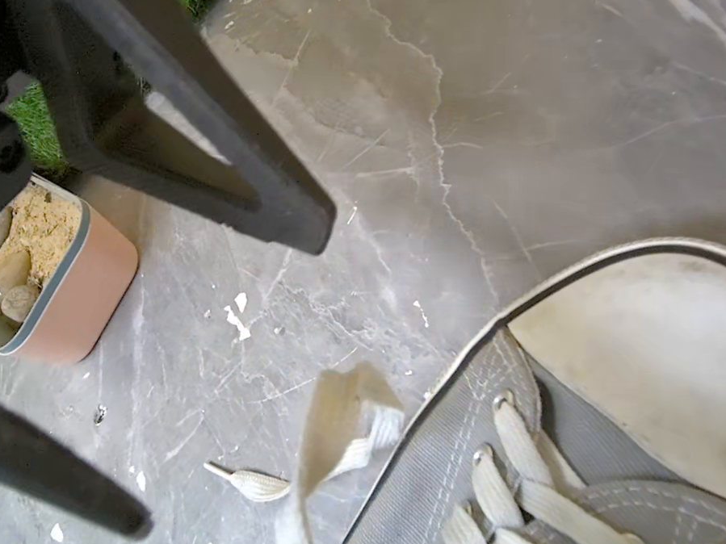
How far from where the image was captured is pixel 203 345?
0.897ft

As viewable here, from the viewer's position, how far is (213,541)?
231mm

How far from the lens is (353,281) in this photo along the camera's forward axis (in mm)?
250

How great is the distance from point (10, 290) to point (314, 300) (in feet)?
0.664

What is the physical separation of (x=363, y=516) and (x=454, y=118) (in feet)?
0.550

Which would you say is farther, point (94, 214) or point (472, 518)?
point (94, 214)

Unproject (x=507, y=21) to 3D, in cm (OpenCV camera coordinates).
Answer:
(6.6, -11.1, 26.9)

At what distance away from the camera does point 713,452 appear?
14.0cm

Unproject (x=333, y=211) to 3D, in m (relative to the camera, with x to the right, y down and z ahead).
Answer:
(-0.006, -0.011, 0.102)

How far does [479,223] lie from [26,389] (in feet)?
0.949

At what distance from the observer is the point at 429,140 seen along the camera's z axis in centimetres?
26.2

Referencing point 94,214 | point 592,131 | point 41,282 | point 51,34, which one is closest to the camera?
point 51,34

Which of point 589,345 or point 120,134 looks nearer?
point 120,134

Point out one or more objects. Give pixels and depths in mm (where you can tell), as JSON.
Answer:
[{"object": "pale lace", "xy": [307, 458]}, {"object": "pebble tray", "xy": [92, 290], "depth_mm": 290}]

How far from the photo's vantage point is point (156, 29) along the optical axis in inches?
3.50

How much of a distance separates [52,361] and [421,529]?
23.5 centimetres

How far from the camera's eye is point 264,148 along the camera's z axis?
0.312 ft

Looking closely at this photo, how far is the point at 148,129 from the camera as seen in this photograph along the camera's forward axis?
125 millimetres
